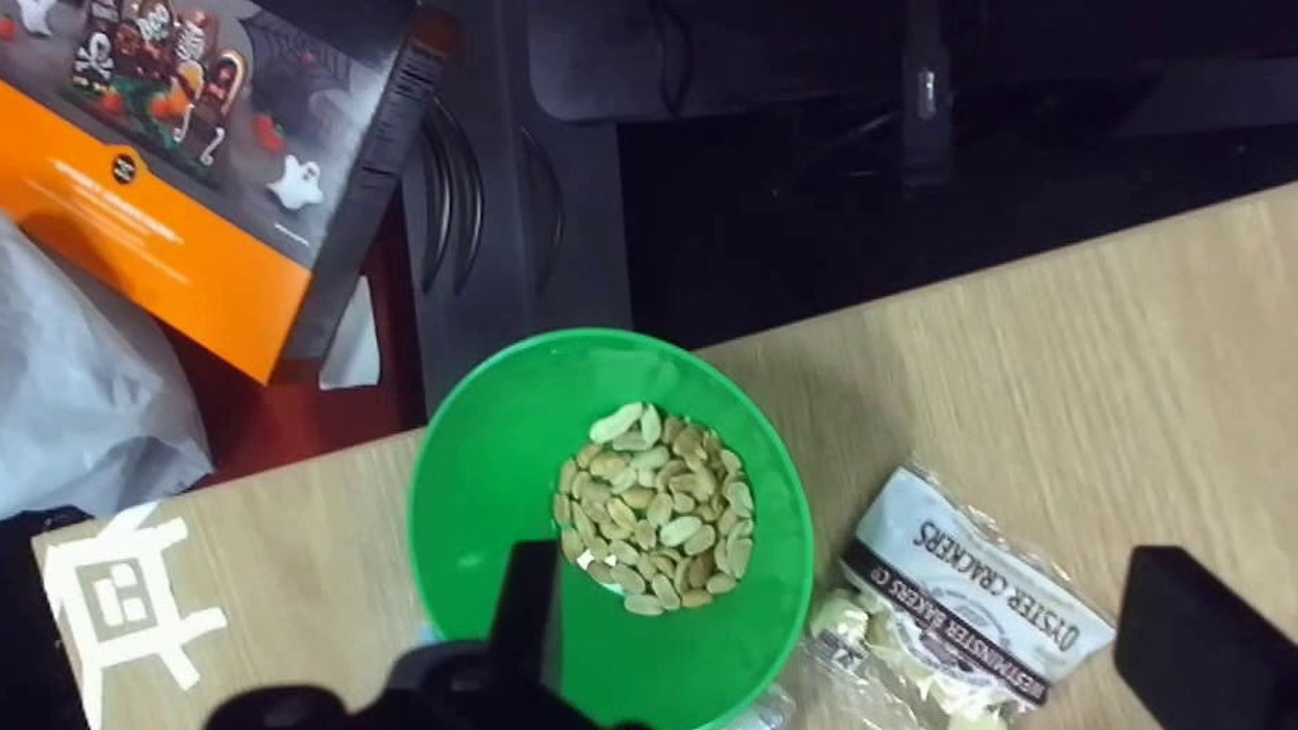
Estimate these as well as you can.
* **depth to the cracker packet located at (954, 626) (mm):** 410
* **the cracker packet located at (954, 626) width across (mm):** 98
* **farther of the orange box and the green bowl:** orange box
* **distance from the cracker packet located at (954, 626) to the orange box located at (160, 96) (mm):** 595
